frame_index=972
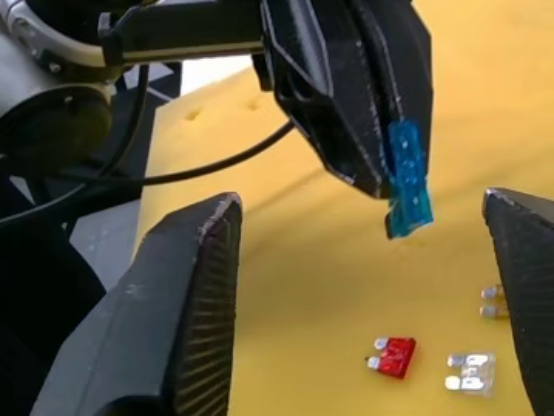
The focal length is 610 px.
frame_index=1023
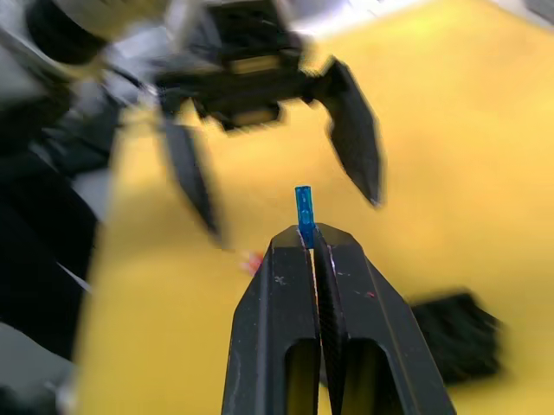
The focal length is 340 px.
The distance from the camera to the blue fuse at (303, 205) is 103 mm.
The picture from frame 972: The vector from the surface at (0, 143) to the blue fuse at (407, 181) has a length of 236 mm.
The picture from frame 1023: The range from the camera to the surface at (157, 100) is 151 mm.
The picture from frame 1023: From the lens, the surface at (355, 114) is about 162 mm away.
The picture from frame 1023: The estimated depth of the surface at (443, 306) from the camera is 187 mm.
